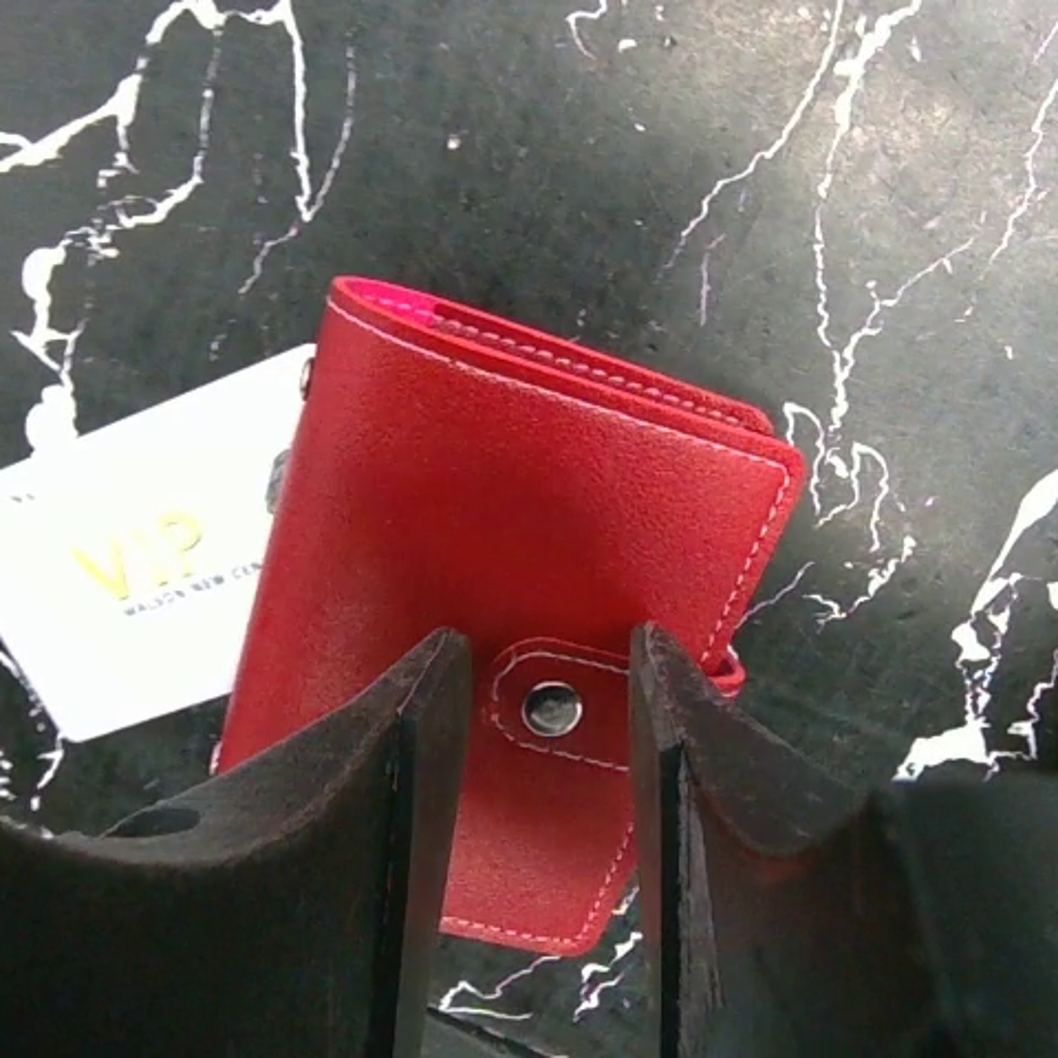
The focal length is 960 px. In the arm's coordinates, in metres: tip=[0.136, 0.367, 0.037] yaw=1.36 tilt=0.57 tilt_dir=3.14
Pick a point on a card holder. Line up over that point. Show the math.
Card holder: at (516, 508)
Going straight down, the gripper lands at: (542, 651)
Error right in the picture ≈ -0.002 m
Error up in the picture ≈ 0.025 m
Picture right, in the arm's axes = (cos(yaw), sin(yaw)) = (cos(1.36), sin(1.36)) = (0.209, 0.978)
Picture up, in the arm's axes = (-sin(yaw), cos(yaw)) = (-0.978, 0.209)
Move = error right × picture right + error up × picture up = -0.002 × (0.209, 0.978) + 0.025 × (-0.978, 0.209) = (-0.025, 0.003) m
Goal = tip + move = (0.136, 0.367) + (-0.025, 0.003) = (0.111, 0.370) m
Length of the move = √((-0.025)² + 0.003²) = 0.025 m
Lined up already (within 0.02 m)? 0.025 ≥ 0.02, so no
